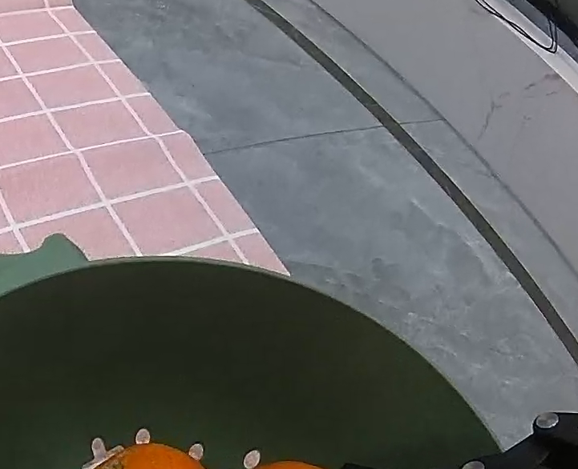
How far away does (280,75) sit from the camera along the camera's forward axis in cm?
128.1

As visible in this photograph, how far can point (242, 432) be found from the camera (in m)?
0.198

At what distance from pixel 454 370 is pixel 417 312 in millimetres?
110

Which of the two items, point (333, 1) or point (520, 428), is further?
point (333, 1)

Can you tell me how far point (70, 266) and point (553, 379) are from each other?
1047 millimetres

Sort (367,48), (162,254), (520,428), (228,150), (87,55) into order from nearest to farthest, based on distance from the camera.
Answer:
(162,254) → (87,55) → (520,428) → (228,150) → (367,48)

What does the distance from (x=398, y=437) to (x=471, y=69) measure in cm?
133.9

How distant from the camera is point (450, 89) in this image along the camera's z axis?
1.429 meters

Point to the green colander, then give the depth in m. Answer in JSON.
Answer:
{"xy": [190, 339], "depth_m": 0.178}

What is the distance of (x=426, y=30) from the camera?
143.0 cm

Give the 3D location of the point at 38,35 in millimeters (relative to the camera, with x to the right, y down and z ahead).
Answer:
(-155, -139, 358)

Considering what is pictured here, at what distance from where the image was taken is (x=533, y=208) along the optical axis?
1.344 m

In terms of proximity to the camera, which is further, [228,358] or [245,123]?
[245,123]

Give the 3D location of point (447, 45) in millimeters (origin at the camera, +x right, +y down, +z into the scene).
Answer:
(404, -474, 1399)

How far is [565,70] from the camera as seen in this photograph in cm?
126.0

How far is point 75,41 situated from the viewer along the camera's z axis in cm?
36.6

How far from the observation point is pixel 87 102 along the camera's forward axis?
32.5cm

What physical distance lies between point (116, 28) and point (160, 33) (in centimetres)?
9.5
